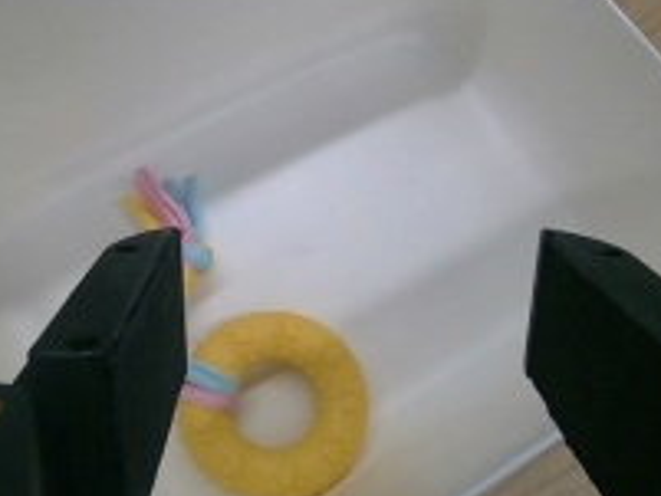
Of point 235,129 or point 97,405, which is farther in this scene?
point 235,129

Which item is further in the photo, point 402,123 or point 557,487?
point 402,123

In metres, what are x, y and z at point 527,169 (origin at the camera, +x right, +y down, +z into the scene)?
(0.087, -0.035, 0.323)

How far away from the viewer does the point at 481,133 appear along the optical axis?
32.9 centimetres

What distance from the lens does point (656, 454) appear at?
0.077m

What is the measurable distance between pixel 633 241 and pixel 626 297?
8.68 inches

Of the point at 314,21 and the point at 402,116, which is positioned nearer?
the point at 314,21

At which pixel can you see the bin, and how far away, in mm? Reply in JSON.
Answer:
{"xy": [1, 31], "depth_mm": 206}

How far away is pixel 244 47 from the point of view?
289 mm

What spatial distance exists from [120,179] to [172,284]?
20.4 centimetres

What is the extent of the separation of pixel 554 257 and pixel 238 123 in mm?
227

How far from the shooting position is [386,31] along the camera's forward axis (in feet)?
1.070

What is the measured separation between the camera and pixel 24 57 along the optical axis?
0.219 metres

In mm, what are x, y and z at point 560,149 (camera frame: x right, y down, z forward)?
(99, -43, 313)

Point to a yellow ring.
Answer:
(281, 405)

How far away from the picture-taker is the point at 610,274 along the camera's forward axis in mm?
90

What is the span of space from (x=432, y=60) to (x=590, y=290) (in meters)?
0.259

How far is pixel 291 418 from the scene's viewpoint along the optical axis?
26.9 cm

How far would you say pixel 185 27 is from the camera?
256 mm
